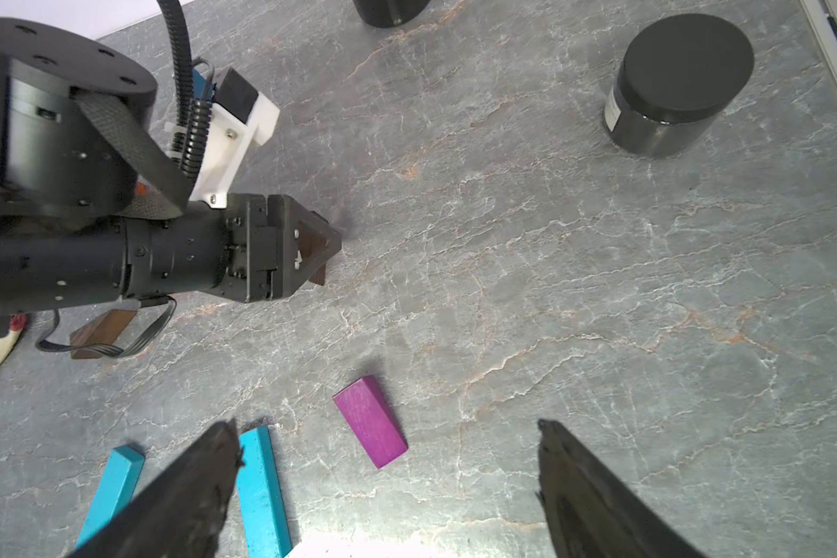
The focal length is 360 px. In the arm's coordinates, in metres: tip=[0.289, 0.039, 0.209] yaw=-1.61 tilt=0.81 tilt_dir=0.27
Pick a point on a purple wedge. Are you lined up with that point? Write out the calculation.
Purple wedge: at (370, 421)
Going straight down, the gripper lands at: (459, 393)
Error right in the image ≈ -0.067 m
Error up in the image ≈ -0.021 m
Image right, in the arm's axes = (cos(yaw), sin(yaw)) = (cos(-1.61), sin(-1.61)) = (-0.039, -0.999)
Image up, in the arm's axes = (-sin(yaw), cos(yaw)) = (0.999, -0.039)
Move = error right × image right + error up × image up = -0.067 × (-0.039, -0.999) + (-0.021) × (0.999, -0.039) = (-0.018, 0.068) m
Goal = tip + move = (0.289, 0.039) + (-0.018, 0.068) = (0.271, 0.107) m
Length of the move = √((-0.018)² + 0.068²) = 0.070 m
Lined up (within 0.02 m)? 0.070 ≥ 0.02, so no
